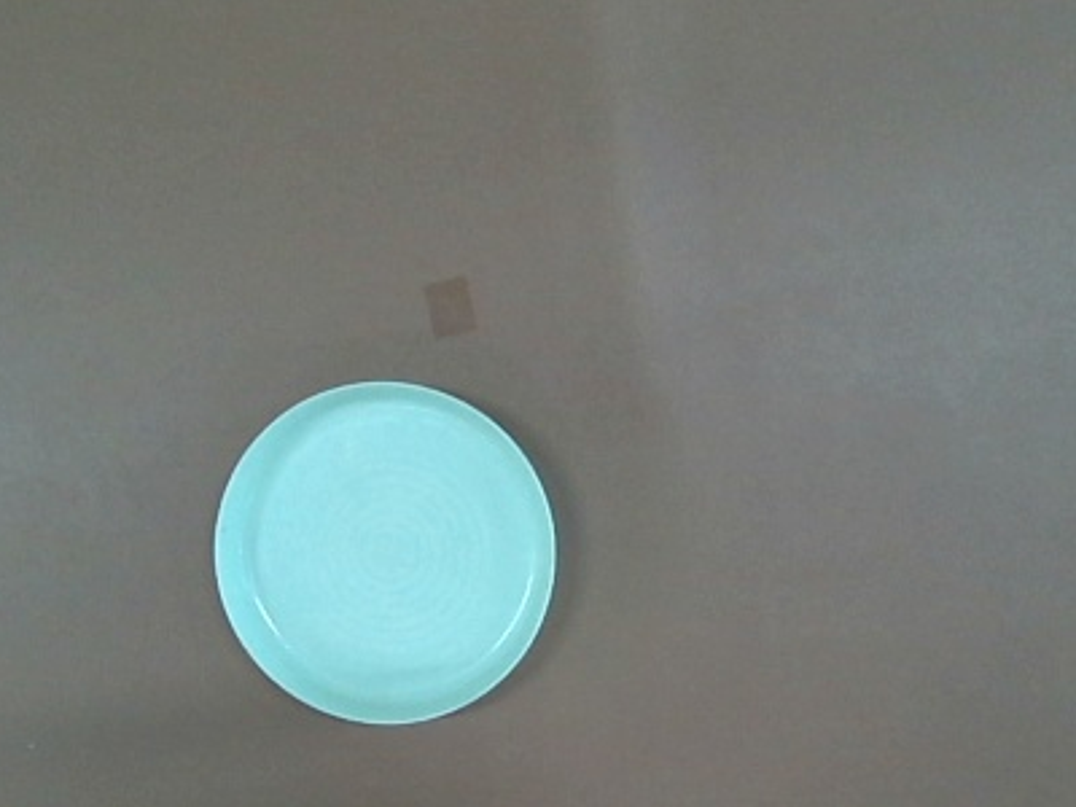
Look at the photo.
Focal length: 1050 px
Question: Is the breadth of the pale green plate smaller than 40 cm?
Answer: Yes

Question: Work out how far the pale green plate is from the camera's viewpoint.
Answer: The depth is 57.3 cm.

